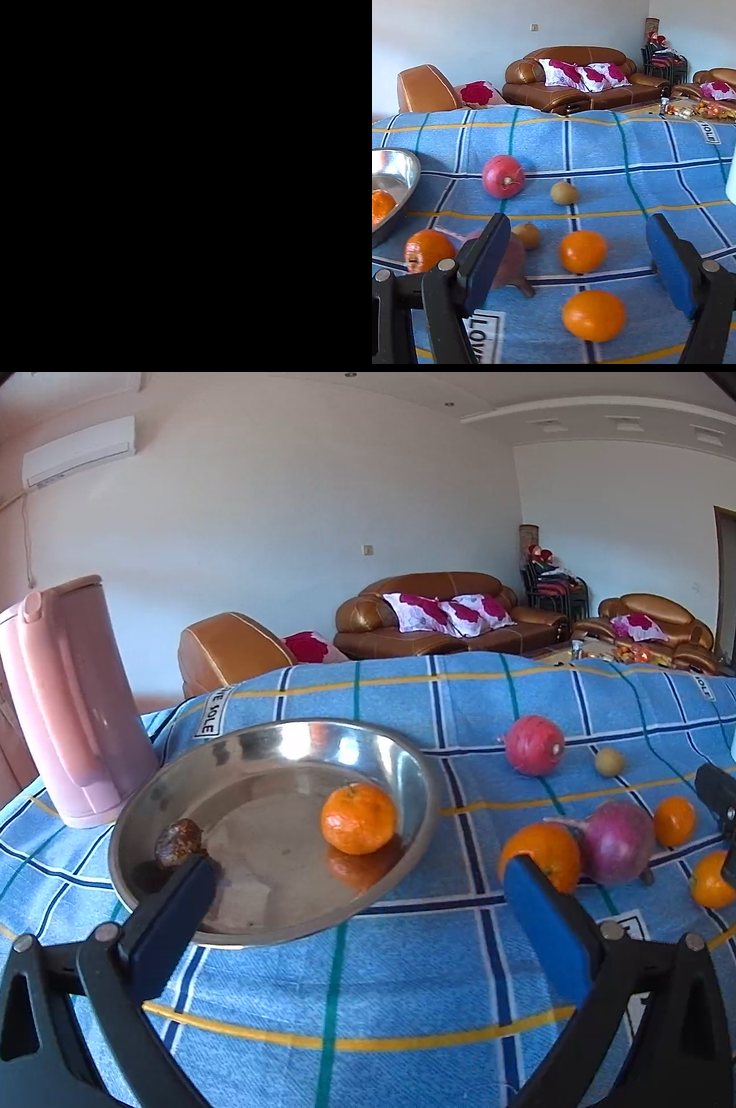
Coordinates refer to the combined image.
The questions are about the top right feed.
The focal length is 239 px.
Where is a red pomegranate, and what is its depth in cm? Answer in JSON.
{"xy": [502, 176], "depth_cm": 24.8}
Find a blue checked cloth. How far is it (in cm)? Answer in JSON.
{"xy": [651, 151], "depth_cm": 32.3}
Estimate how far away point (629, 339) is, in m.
0.125
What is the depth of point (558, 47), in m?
2.682
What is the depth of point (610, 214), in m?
0.250
